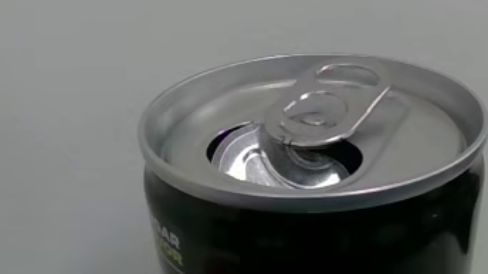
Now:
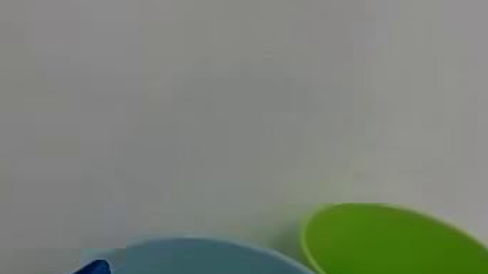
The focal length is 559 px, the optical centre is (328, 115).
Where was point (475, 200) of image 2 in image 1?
out of view
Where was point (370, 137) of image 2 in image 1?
out of view
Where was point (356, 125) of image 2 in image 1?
out of view
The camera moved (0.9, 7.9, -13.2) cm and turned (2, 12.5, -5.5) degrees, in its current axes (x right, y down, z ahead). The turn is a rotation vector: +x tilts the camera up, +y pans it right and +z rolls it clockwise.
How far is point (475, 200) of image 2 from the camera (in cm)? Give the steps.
In image 1: out of view, so can't triangulate
Depth by eye ≈ 68.5 cm
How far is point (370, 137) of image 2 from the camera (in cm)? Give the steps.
In image 1: out of view, so can't triangulate
Depth by eye ≈ 49.0 cm
